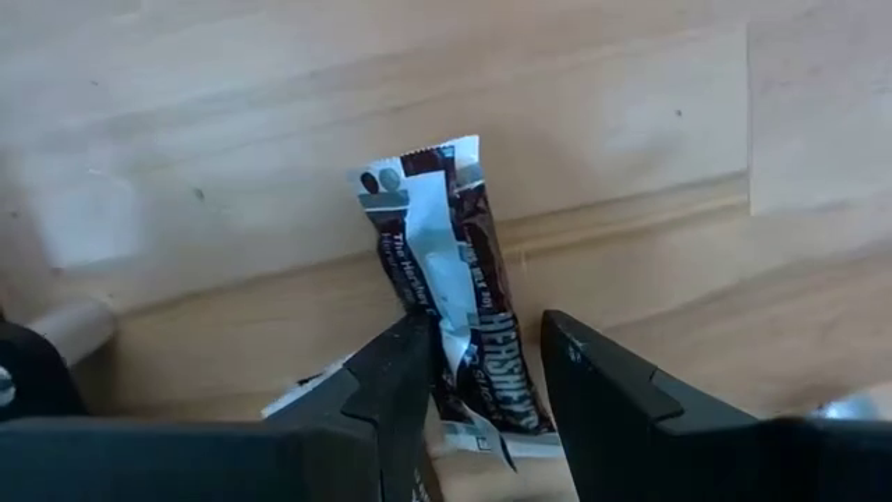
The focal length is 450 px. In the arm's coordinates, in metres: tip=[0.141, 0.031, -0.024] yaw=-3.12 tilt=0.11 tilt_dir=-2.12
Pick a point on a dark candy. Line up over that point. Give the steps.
Dark candy: pixel (467, 314)
Going straight down, the gripper lands at: (490, 333)
Error right in the picture ≈ -0.007 m
Error up in the picture ≈ 0.010 m
Picture right, in the arm's axes = (cos(yaw), sin(yaw)) = (cos(-3.12), sin(-3.12)) = (-1.000, -0.022)
Picture up, in the arm's axes = (-sin(yaw), cos(yaw)) = (0.022, -1.000)
Move = error right × picture right + error up × picture up = -0.007 × (-1.000, -0.022) + 0.010 × (0.022, -1.000) = (0.007, -0.010) m
New position = tip + move = (0.141, 0.031) + (0.007, -0.010) = (0.148, 0.021) m
Distance to move = √(0.007² + (-0.010)²) = 0.012 m
Already lined up (within 0.02 m)? 0.012 < 0.02, so yes
